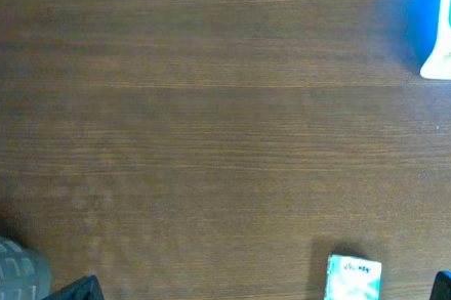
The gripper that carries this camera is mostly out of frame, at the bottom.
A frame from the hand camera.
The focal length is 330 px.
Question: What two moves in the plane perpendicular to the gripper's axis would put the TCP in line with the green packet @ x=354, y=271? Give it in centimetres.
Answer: 8.8 centimetres right, 17.1 centimetres down

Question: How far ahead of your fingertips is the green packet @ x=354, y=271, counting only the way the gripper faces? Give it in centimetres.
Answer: 19.6 centimetres

